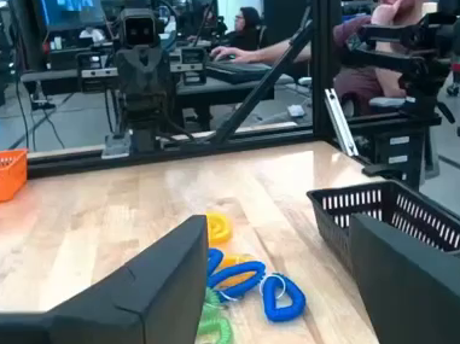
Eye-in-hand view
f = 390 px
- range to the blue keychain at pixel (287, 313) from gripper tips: 249 mm
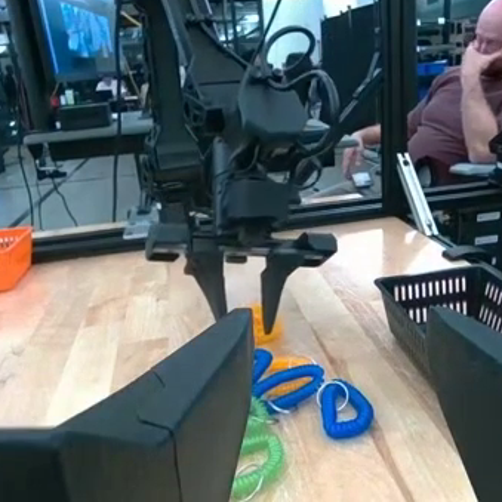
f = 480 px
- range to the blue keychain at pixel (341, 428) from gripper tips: 249 mm
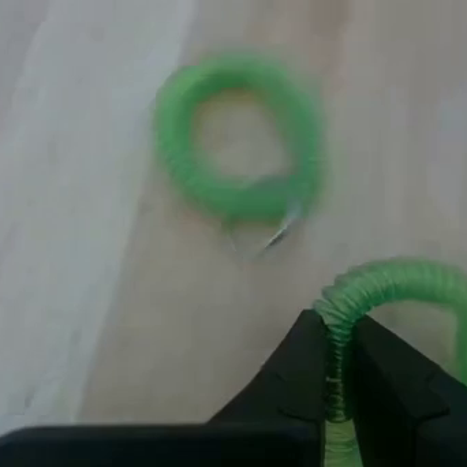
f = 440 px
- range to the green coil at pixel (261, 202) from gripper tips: 38 mm
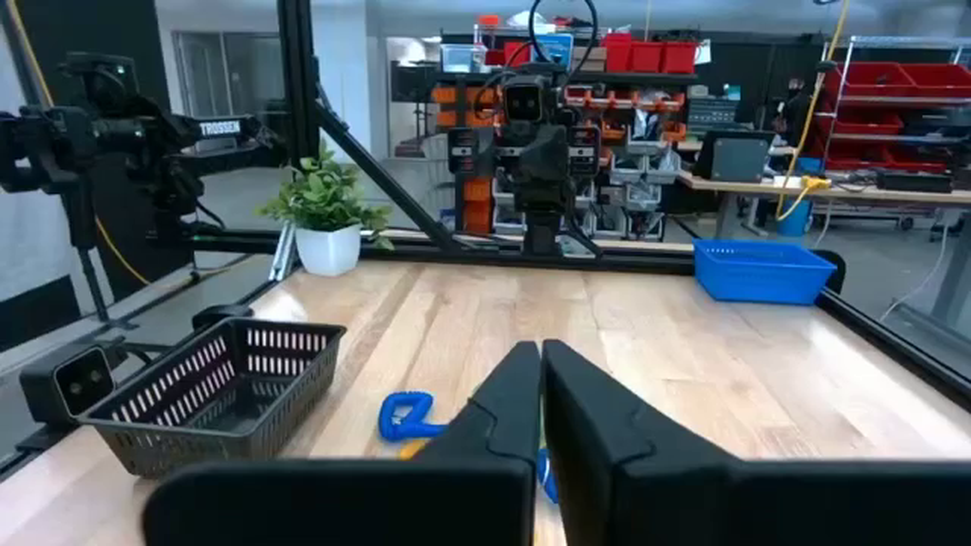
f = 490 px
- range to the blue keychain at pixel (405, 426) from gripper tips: 283 mm
